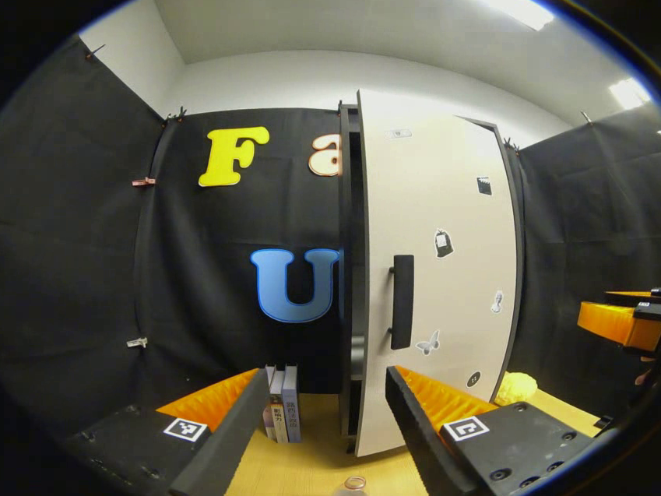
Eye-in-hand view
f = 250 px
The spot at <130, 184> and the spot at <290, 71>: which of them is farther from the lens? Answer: spot at <290, 71>
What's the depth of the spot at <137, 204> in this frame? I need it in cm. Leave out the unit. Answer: 74.8
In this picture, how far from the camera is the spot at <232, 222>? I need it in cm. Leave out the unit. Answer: 85.7
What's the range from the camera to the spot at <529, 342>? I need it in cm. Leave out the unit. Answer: 77.6
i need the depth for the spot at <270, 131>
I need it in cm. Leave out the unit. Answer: 92.3
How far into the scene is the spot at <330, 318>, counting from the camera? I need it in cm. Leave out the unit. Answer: 85.7
